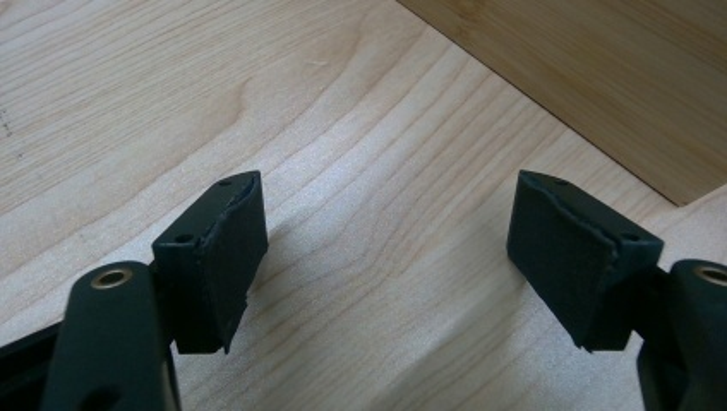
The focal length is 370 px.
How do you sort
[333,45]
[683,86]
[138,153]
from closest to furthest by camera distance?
[683,86], [138,153], [333,45]

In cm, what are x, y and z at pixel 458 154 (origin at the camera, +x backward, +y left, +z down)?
(-11.6, -3.0, -1.6)

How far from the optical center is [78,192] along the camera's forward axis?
0.362 ft

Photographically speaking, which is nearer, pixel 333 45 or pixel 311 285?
pixel 311 285

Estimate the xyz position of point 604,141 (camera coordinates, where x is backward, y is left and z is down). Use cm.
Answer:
(-11.4, -7.4, -2.0)

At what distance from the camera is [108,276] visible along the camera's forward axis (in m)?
0.06

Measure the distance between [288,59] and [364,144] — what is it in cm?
4.6

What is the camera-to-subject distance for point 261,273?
0.327 feet

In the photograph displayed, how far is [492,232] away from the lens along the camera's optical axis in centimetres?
10.5

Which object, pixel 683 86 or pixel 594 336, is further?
pixel 683 86

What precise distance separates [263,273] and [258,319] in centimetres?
1.2

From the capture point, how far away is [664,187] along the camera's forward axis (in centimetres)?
10.8

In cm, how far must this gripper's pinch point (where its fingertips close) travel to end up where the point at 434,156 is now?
2.2

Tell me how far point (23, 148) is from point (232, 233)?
9.7 cm

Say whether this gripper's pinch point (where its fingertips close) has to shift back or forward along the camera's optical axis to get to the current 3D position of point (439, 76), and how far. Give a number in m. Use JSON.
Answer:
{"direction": "forward", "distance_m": 0.019}

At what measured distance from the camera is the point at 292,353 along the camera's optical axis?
0.09m

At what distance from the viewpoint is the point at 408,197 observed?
0.360 ft

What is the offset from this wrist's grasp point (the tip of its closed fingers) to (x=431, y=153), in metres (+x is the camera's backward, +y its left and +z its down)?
(-0.005, -0.011, -0.018)

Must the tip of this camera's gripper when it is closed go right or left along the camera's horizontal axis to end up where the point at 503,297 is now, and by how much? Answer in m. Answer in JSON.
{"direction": "right", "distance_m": 0.027}

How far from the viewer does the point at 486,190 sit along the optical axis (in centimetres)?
11.1

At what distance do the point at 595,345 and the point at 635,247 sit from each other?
0.069 feet

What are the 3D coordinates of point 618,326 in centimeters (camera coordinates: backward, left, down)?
(-6.7, -4.6, 2.2)

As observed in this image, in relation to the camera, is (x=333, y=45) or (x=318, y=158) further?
(x=333, y=45)

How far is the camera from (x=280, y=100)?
12.5 centimetres

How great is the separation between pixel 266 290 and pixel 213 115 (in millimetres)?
62

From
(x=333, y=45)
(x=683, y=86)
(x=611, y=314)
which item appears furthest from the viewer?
(x=333, y=45)

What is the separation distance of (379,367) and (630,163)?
95mm
